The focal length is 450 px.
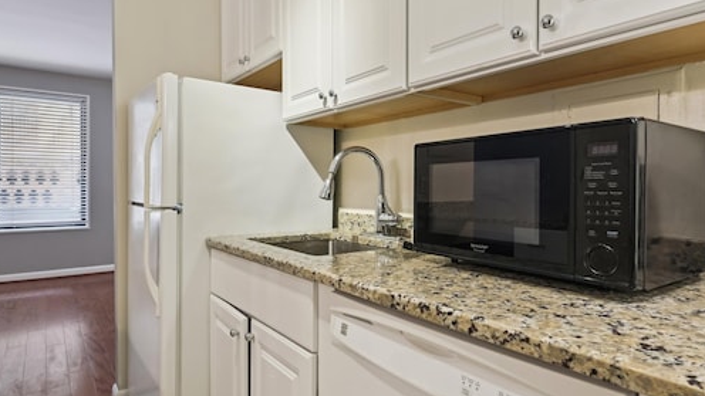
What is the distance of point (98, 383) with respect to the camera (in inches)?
101

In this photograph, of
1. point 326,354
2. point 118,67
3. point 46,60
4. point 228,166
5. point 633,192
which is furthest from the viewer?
point 46,60

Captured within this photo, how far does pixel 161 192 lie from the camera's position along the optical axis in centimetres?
168

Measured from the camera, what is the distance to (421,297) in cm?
85

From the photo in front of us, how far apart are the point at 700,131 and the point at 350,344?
0.90m

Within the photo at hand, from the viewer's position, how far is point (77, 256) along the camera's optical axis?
554cm

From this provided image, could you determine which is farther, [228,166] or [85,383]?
[85,383]

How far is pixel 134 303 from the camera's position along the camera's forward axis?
2.17 meters

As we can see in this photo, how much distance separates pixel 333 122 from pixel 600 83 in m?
1.08

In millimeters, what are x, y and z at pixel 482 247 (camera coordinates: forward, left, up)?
(1070, -310, -119)

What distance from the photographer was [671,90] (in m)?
1.08

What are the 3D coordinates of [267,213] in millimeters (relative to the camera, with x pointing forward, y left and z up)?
(1891, 353, -66)

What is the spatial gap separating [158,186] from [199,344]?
627 mm

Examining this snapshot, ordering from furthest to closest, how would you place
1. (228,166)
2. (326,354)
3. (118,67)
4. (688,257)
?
(118,67), (228,166), (326,354), (688,257)

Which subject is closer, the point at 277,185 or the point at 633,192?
the point at 633,192

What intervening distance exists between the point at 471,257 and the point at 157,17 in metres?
2.10

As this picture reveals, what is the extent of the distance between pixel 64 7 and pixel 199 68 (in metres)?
1.97

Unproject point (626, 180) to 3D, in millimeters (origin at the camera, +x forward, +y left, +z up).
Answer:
(782, -477, 30)

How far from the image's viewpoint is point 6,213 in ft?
16.9

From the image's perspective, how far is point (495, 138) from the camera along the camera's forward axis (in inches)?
41.5

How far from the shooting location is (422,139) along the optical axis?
172 cm

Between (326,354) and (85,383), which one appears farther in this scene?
(85,383)

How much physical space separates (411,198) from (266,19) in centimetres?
102
